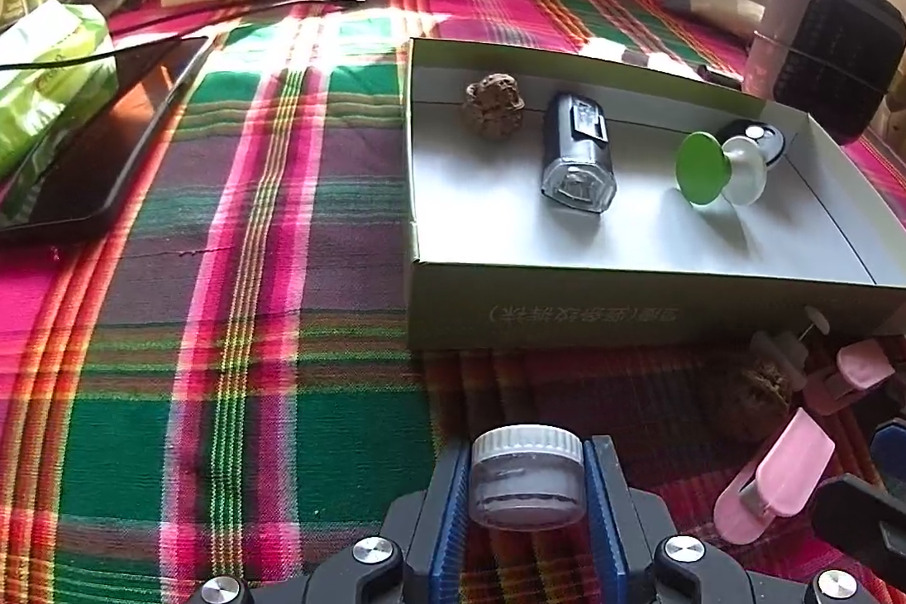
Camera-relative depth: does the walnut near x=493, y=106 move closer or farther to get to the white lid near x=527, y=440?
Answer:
closer
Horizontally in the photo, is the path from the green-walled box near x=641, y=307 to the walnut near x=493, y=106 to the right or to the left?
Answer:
left
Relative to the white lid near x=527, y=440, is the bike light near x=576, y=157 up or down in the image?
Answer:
up
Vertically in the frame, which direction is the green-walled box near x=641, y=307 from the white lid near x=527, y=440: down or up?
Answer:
up
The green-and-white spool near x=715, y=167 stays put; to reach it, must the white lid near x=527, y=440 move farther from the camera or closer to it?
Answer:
farther
